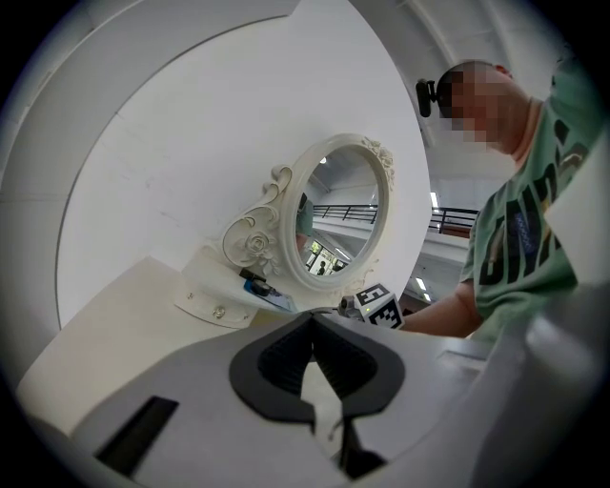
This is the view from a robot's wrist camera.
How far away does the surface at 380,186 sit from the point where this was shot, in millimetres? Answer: 667 mm
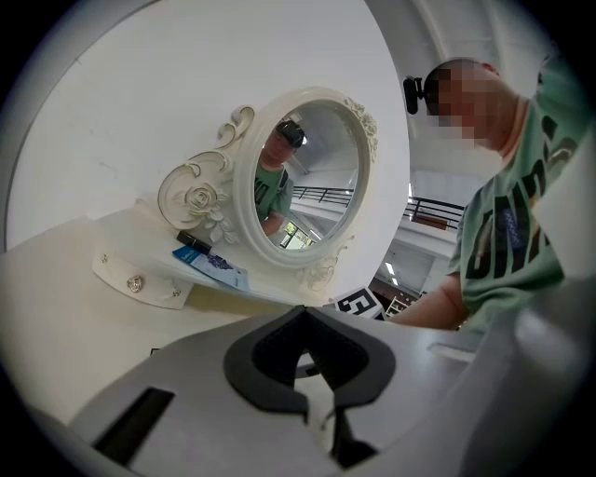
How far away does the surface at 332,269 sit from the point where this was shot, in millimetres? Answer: 627 mm
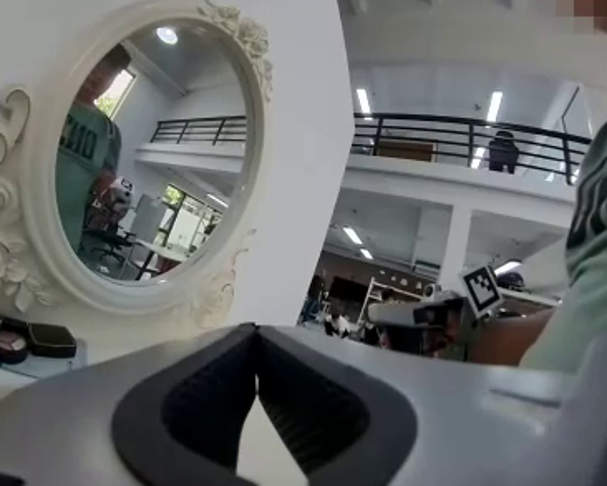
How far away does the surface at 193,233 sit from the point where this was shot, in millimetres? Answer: 557 mm
